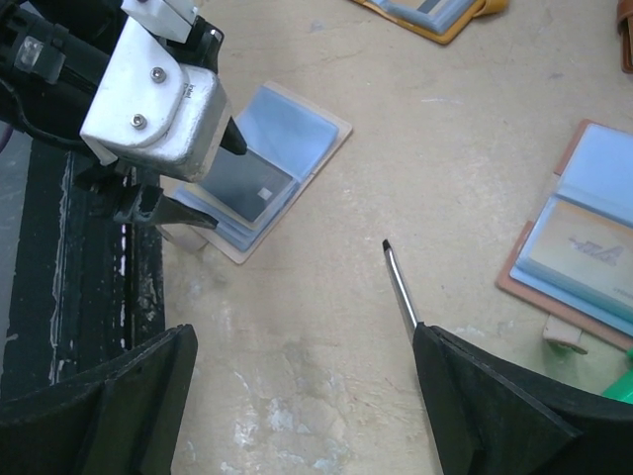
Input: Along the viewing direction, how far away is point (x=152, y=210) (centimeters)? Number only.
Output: 21.6
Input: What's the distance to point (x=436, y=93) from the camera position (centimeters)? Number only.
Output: 38.7
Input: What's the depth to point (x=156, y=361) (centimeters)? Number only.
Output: 10.8
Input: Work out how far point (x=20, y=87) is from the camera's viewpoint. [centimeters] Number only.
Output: 20.1
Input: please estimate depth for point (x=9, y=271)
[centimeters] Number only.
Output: 39.4
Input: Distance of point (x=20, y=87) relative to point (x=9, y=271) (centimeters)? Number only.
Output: 26.3
